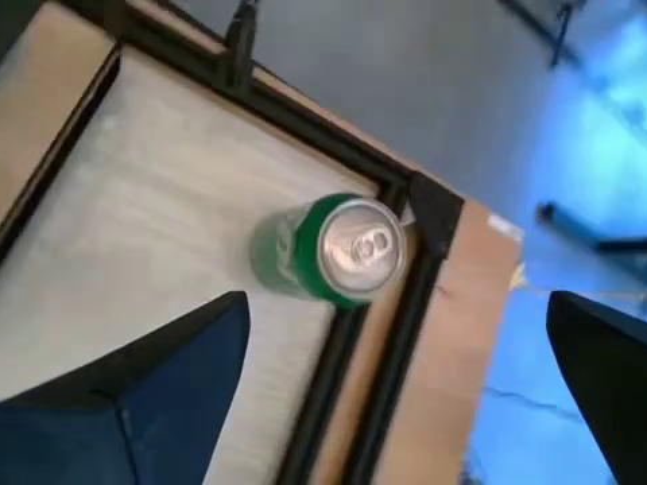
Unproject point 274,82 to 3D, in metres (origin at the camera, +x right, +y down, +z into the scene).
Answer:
(-0.037, -0.123, 0.340)

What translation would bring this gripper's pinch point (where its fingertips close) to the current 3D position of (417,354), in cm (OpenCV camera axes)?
(6.4, 8.2, 28.0)

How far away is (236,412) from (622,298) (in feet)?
6.413

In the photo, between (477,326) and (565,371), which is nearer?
(565,371)

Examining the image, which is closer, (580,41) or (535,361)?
(535,361)

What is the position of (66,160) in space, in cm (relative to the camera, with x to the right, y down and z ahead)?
(-16.3, -5.2, 29.3)

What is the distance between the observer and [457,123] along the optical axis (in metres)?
1.426

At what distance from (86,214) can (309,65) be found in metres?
1.039

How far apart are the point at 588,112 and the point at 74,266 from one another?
1975 mm

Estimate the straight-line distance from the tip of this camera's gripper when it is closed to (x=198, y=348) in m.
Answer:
0.050

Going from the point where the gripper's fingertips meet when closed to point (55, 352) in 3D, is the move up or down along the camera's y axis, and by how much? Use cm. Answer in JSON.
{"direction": "down", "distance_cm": 5.0}

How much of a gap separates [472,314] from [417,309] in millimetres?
80

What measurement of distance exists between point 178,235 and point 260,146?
0.299 feet

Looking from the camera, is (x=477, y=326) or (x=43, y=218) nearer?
(x=43, y=218)

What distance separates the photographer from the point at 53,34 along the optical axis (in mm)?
258

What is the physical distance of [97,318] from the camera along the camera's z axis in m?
0.297

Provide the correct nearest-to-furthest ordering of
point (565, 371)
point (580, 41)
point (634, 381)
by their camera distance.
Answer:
point (634, 381) < point (565, 371) < point (580, 41)

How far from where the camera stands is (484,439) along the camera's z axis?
4.633 ft

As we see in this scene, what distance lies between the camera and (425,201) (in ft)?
1.241

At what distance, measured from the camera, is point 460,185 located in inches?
55.75

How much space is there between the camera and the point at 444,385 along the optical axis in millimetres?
398

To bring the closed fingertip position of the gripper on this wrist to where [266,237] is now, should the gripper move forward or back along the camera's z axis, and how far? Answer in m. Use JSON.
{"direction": "forward", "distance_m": 0.233}

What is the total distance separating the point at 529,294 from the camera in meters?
1.519

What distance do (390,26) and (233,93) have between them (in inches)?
46.84

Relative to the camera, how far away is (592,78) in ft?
5.703

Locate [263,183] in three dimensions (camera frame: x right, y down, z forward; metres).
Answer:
(-0.045, -0.045, 0.343)

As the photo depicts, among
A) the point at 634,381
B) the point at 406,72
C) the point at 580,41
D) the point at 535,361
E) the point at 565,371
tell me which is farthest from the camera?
the point at 580,41
